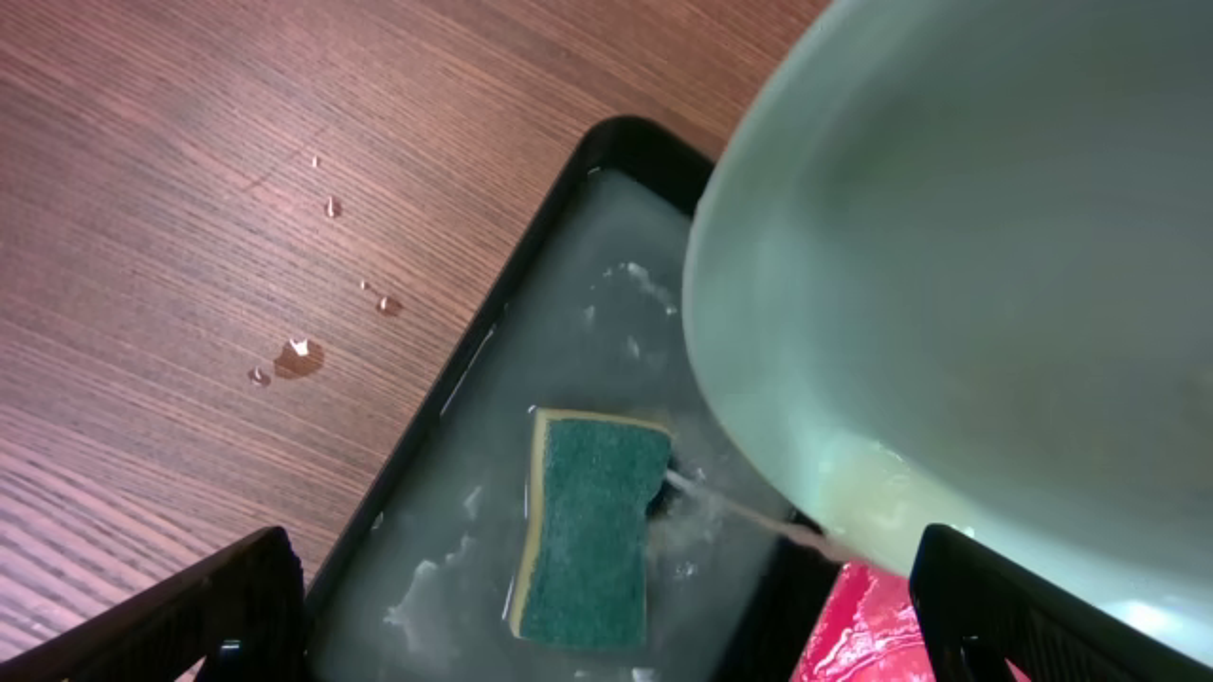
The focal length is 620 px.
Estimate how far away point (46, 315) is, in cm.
23.4
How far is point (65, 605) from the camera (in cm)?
23.0
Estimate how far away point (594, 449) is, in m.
0.249
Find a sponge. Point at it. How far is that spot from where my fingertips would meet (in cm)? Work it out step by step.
Where the fingertips would meet: at (600, 560), depth ≈ 9.5 cm
Sponge: at (599, 455), depth ≈ 25.0 cm
Forward = object depth - fingertip depth = 25.0 - 9.5 = 15.5 cm
Right of the fingertips ≈ -0.2 cm
Down from the fingertips ≈ 1.2 cm
Total distance = √(forward² + right² + down²) = √(15.5² + (-0.2)² + 1.2²) = 15.5 cm
